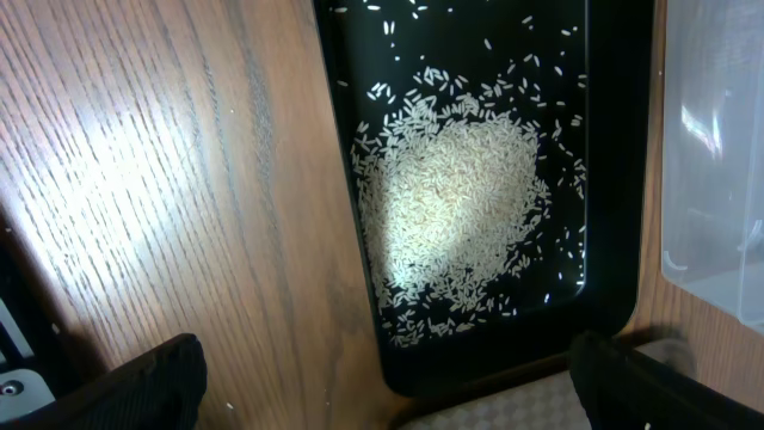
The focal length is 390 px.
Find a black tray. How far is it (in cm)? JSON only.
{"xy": [427, 368], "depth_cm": 28.1}
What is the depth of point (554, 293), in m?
0.303
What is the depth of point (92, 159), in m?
0.208
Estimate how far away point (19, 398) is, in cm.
20.5
